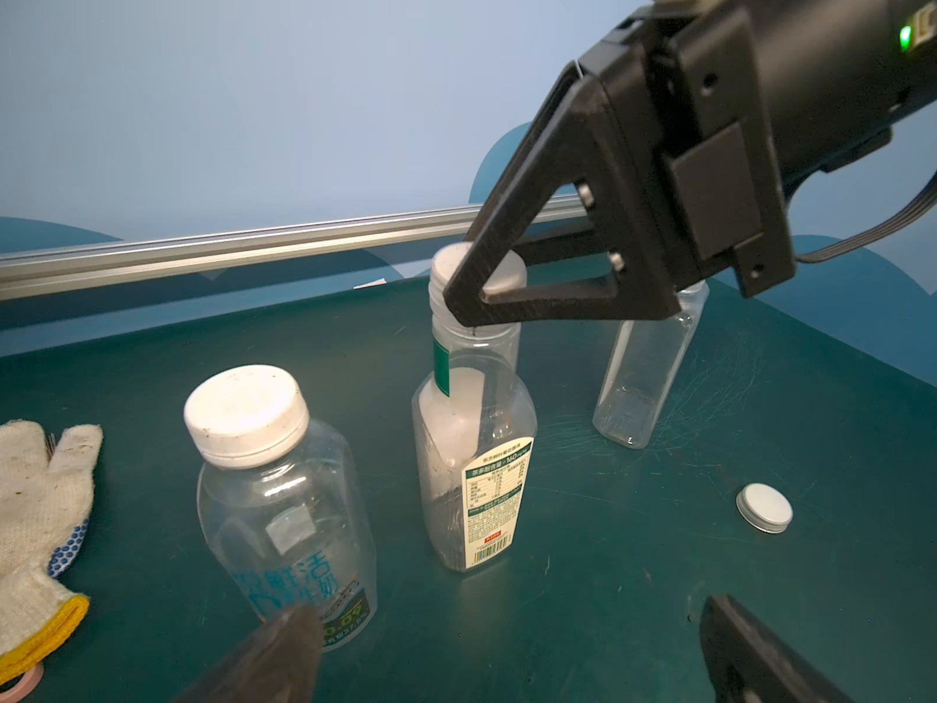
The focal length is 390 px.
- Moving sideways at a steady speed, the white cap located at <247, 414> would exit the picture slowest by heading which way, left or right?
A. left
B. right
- B
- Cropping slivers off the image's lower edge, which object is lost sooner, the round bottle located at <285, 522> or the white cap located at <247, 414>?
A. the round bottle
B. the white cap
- A
